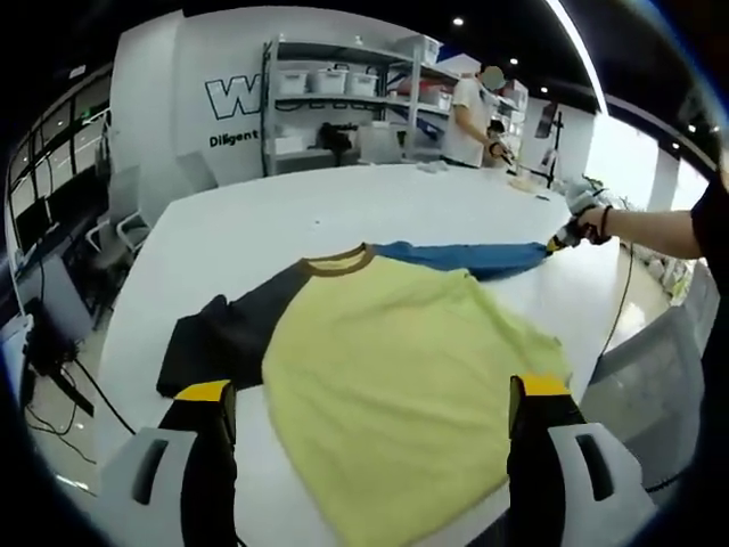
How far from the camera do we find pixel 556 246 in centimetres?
43.8

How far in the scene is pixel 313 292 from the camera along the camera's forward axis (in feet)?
1.11

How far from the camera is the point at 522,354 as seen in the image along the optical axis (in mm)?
253

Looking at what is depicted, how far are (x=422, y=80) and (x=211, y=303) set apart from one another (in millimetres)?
3582

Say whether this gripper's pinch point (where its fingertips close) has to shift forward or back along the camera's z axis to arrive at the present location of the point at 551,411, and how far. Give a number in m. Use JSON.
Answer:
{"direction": "back", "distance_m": 0.065}

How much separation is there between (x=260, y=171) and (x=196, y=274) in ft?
7.75

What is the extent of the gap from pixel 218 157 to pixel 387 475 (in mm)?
2730

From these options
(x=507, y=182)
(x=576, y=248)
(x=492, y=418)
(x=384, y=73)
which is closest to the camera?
(x=492, y=418)

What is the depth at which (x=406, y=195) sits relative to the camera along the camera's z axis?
0.75m

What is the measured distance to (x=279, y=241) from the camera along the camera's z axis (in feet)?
1.52

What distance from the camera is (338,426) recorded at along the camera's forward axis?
0.19 m

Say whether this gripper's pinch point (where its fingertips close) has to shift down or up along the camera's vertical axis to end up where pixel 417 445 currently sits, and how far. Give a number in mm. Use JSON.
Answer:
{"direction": "down", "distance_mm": 104}

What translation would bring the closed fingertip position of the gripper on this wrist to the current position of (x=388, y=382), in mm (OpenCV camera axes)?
(22, 62, 106)

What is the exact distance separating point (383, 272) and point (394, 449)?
263 millimetres

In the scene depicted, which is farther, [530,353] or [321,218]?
[321,218]

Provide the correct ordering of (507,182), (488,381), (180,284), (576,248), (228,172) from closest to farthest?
1. (488,381)
2. (180,284)
3. (576,248)
4. (507,182)
5. (228,172)

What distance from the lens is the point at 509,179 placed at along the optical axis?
1.37 metres

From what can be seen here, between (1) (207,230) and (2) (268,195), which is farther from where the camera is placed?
(2) (268,195)

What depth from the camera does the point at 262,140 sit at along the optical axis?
2.11 m

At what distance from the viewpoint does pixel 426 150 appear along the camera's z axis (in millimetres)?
2685

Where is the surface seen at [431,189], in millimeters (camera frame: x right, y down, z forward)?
(228, -312, 848)

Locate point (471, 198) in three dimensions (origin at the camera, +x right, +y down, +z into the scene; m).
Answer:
(0.371, -0.273, 0.806)

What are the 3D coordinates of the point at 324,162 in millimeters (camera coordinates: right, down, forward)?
(-468, -1124, 2245)

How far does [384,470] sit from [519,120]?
18.261ft

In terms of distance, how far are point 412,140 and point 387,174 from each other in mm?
1819

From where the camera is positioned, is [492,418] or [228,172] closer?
[492,418]

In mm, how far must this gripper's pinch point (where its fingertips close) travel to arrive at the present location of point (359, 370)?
128
